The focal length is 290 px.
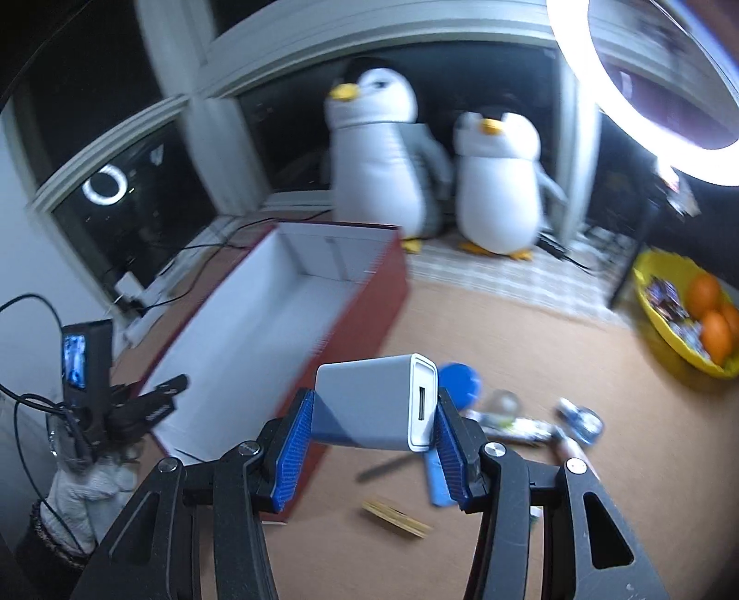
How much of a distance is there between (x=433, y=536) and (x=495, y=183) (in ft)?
1.27

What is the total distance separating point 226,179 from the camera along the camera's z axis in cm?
57.8

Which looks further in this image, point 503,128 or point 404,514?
point 503,128

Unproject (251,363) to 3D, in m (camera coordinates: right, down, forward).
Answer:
(-0.155, 0.055, 0.344)

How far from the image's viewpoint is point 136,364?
39.5 cm

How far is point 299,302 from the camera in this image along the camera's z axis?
397 millimetres

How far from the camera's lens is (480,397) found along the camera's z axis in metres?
0.26

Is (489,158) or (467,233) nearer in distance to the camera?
(489,158)

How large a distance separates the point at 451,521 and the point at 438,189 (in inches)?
16.07

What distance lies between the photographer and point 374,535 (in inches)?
7.81

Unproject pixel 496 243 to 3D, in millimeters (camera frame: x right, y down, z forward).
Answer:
(173, -107, 357)

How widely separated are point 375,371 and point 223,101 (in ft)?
2.29

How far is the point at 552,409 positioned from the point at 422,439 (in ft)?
0.72

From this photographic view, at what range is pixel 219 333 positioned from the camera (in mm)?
324

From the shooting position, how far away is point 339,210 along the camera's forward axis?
43.0 cm

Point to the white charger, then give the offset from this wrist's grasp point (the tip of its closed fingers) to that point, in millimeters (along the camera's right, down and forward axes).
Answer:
[377, 402], offset (1, -7, -29)

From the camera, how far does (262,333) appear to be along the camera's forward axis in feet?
1.22

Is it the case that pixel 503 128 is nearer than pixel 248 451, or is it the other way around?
pixel 248 451
